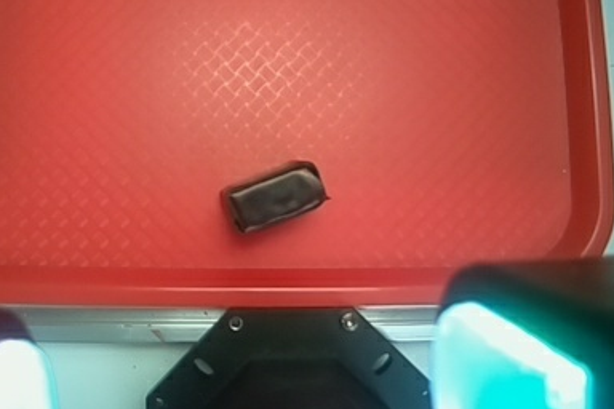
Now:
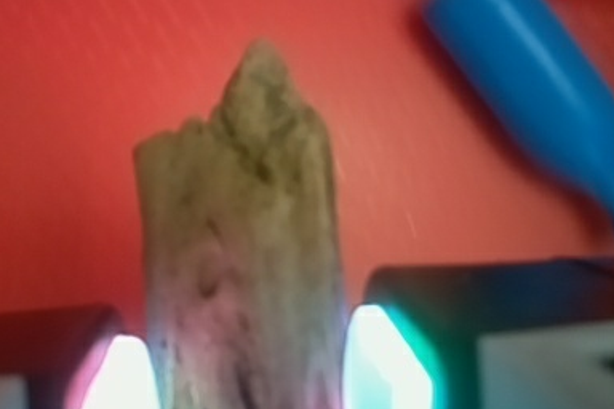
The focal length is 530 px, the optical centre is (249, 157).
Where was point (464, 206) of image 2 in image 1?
out of view
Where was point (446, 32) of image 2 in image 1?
out of view
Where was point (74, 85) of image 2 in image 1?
out of view
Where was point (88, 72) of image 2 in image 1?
out of view
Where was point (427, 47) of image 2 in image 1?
out of view
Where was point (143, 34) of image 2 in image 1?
out of view
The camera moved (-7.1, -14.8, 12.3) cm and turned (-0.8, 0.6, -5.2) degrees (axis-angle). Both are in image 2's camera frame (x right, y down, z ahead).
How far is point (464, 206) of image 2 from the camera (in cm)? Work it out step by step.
In image 1: out of view, so can't triangulate
Depth by eye ≈ 18.5 cm
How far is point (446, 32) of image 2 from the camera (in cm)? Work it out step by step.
In image 1: out of view, so can't triangulate
Depth by eye ≈ 17.2 cm
